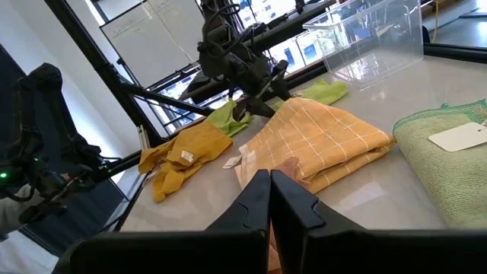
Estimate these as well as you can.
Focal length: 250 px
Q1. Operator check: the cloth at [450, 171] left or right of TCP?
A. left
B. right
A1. B

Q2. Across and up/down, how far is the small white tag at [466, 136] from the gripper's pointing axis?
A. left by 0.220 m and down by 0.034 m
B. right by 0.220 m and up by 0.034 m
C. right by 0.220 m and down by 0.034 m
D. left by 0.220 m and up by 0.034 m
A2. C

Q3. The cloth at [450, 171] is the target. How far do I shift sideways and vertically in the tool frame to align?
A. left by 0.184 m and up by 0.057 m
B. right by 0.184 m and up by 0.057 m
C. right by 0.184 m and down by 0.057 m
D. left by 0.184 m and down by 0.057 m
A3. C

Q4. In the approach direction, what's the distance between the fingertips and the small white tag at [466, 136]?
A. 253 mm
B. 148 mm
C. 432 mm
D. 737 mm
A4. B

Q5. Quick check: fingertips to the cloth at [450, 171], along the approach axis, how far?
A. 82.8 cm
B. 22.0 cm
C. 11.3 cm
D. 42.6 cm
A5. C

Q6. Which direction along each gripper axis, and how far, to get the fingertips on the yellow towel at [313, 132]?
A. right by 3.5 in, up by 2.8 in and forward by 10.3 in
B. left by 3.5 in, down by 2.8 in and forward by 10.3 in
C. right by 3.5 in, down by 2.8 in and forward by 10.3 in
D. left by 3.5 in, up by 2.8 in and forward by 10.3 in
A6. C

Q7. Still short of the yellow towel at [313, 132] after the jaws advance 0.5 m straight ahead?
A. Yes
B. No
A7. B

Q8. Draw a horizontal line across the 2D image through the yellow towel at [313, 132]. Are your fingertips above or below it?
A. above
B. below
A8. B

